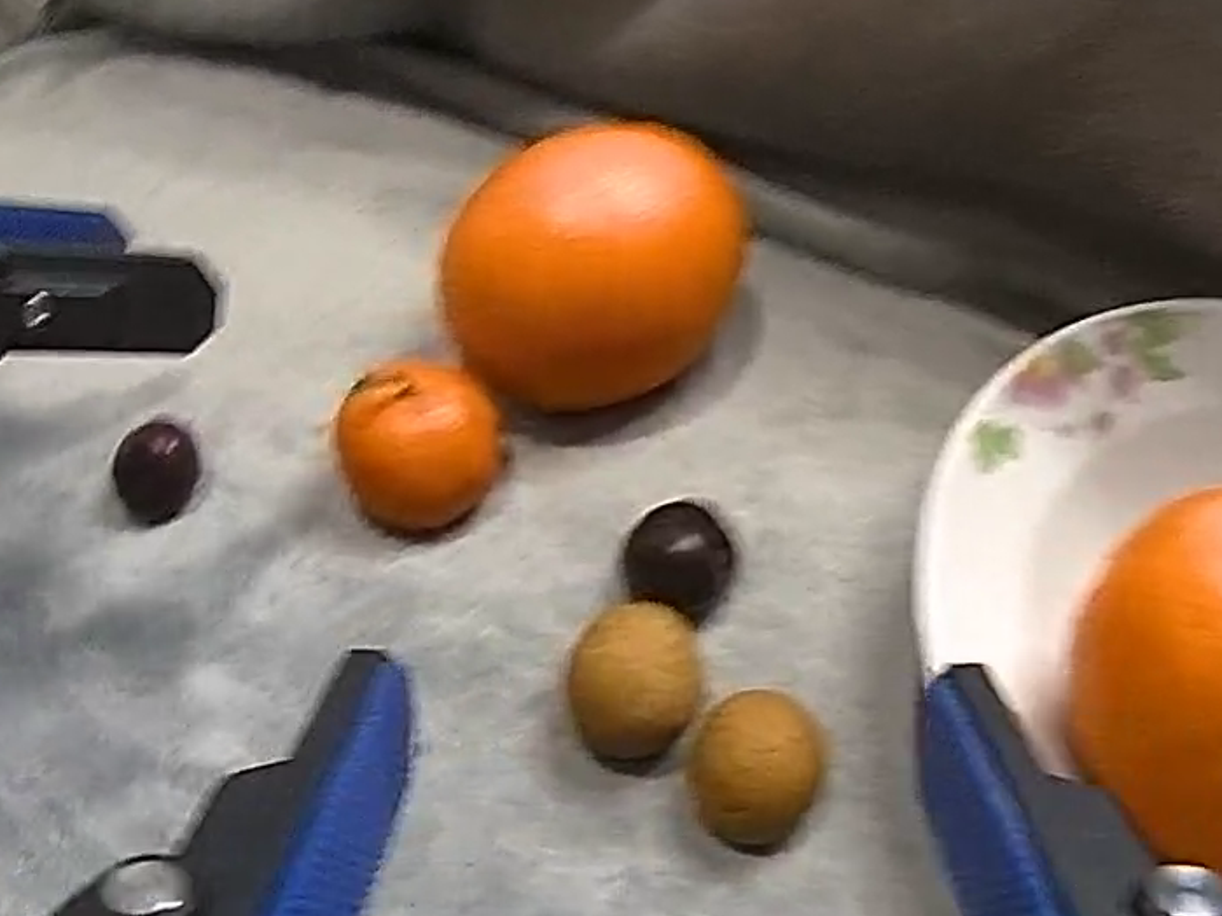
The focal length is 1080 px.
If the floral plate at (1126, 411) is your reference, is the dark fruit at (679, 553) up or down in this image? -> Down
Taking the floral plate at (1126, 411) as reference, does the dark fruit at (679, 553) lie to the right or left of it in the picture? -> Left
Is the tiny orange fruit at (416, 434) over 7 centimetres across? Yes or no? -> No
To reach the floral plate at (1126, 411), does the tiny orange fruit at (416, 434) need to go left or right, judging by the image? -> Right
